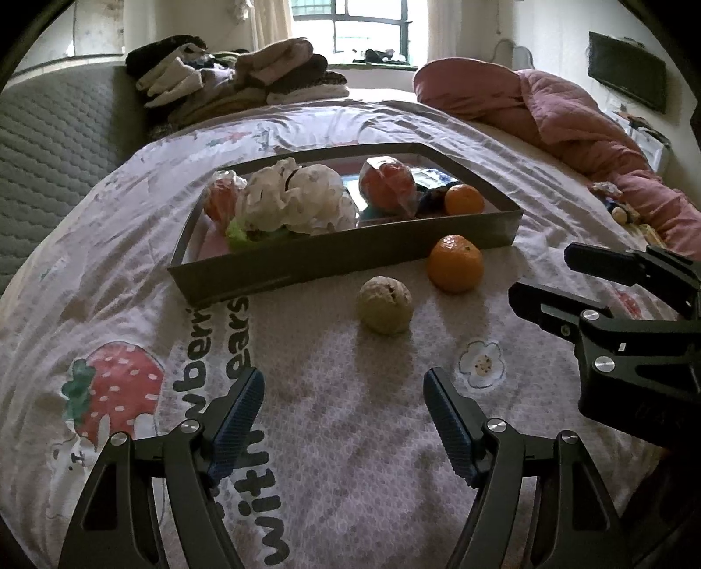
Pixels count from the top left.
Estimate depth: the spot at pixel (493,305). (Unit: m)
Looking through the camera, the spot at pixel (493,305) is about 0.170 m away.
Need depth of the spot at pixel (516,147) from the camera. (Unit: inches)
In this image, the depth of the spot at pixel (516,147) is roughly 19.8 in.
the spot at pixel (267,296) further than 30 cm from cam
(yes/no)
No.
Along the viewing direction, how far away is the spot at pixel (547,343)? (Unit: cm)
The camera sees the spot at pixel (547,343) at a depth of 14.7 cm.
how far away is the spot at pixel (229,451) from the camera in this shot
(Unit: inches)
The z-distance from the camera to the spot at pixel (229,451) is 2.8 in.
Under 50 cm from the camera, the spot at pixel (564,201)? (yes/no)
Yes.
